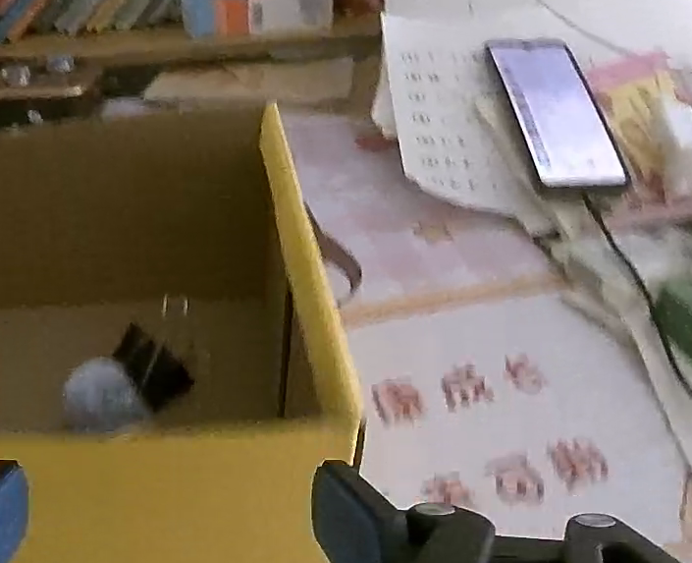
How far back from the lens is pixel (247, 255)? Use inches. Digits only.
16
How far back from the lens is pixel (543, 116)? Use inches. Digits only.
21
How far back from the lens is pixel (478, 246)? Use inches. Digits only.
19
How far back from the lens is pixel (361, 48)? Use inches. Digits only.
28
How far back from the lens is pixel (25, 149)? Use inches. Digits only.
13
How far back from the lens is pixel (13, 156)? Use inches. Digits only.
13
